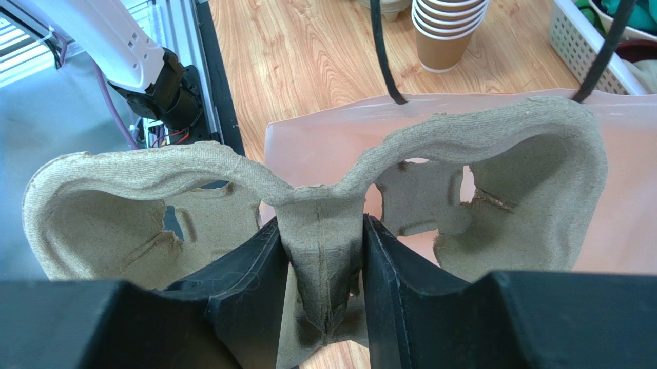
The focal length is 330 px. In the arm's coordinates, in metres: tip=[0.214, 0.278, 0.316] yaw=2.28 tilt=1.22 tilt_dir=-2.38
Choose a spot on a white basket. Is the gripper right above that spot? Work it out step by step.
White basket: at (576, 39)
Going straight down, the gripper lands at: (322, 221)
Gap right in the image ≈ 0.269 m
Gap up in the image ≈ 0.257 m
Image right, in the arm's axes = (cos(yaw), sin(yaw)) = (cos(2.28), sin(2.28)) = (-0.651, 0.759)
Image up, in the arm's axes = (-sin(yaw), cos(yaw)) = (-0.759, -0.651)
Move = gap right * image right + gap up * image up = 0.269 * (-0.651, 0.759) + 0.257 * (-0.759, -0.651) = (-0.370, 0.037) m
Goal = tip + move = (0.214, 0.278) + (-0.370, 0.037) = (-0.156, 0.315) m
Length of the move = sqrt((-0.370)^2 + 0.037^2) = 0.372 m
Lined up (within 0.02 m)? 0.372 >= 0.02, so no
